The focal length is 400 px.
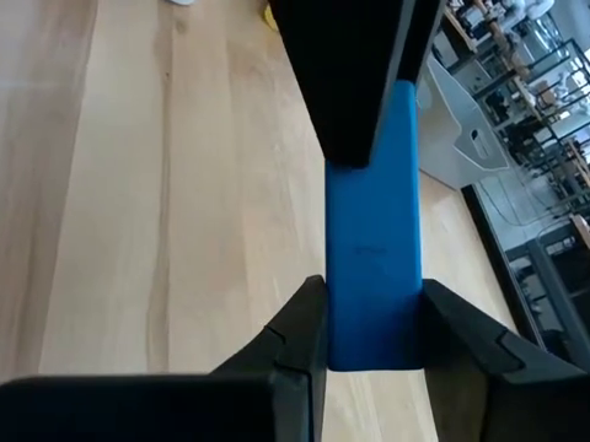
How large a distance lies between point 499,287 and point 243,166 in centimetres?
43.8

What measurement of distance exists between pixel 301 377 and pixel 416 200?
59mm

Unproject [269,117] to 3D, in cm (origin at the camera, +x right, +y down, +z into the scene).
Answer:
(-2.0, -8.5, 33.1)

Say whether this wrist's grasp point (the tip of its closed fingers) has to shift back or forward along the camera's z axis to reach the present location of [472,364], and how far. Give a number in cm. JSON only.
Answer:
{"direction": "back", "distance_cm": 4.5}

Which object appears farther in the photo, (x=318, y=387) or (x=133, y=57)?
(x=133, y=57)

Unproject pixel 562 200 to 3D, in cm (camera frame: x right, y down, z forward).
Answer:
(288.3, -22.0, 401.1)

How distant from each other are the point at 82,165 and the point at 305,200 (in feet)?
0.515

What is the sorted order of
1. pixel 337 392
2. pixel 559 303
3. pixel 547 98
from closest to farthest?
pixel 337 392, pixel 559 303, pixel 547 98

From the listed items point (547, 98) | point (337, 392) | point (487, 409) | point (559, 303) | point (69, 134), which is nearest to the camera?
point (487, 409)

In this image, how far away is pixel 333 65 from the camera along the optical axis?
0.090 metres

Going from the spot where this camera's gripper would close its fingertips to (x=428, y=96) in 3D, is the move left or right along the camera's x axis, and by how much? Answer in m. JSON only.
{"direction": "right", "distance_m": 0.143}

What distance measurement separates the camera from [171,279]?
0.201 m

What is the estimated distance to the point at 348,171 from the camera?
0.102 m

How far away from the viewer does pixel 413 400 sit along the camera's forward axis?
0.286m

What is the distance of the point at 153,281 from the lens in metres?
0.195

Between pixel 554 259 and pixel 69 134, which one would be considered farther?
pixel 554 259

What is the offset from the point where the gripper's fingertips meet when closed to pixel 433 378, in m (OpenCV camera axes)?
(0.008, 0.015, -0.024)

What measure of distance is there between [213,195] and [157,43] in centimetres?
11.7

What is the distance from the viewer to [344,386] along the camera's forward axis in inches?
9.68

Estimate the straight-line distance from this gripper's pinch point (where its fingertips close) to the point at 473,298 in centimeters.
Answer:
40.8

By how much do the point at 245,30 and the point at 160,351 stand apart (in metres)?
0.302

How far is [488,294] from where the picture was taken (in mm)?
498

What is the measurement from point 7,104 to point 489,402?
218 mm

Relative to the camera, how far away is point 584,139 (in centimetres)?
398.0

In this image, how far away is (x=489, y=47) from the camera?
11.407 ft

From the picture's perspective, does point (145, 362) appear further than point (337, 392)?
No

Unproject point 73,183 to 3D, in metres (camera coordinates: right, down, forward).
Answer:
(-0.100, -0.017, 0.191)
